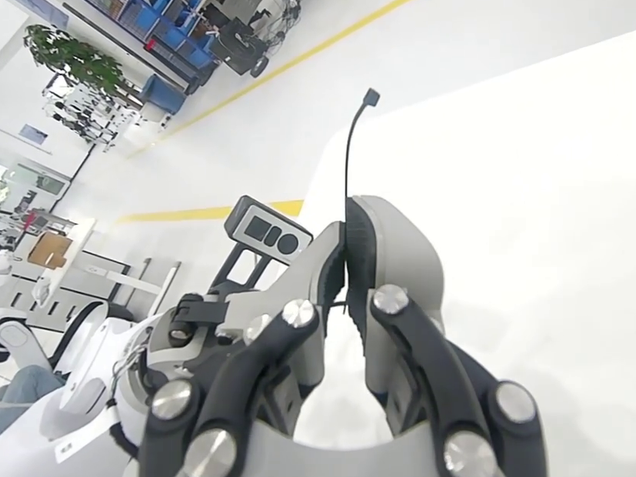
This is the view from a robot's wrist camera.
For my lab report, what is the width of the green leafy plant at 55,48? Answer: 0.55 m
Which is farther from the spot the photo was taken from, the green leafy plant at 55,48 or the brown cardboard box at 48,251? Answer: the green leafy plant
